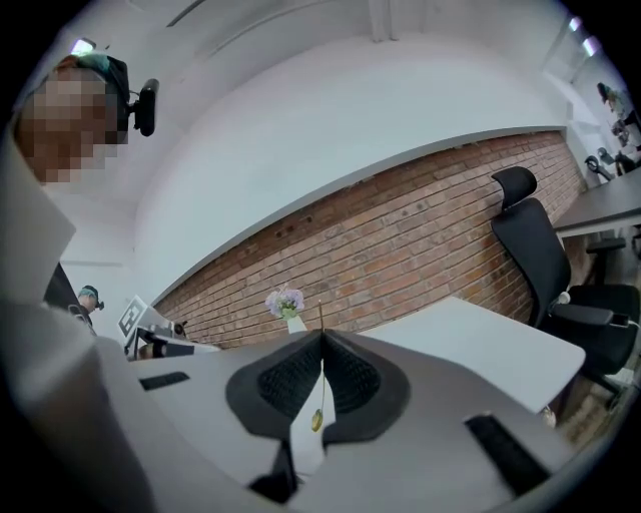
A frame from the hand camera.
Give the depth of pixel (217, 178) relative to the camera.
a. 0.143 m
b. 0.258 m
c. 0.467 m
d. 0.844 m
d
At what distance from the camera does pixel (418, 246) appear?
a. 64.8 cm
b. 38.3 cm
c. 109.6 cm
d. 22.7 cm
a
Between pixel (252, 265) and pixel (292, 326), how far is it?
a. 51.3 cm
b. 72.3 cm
a
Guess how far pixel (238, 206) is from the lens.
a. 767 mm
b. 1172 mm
a
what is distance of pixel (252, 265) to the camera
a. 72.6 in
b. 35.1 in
b
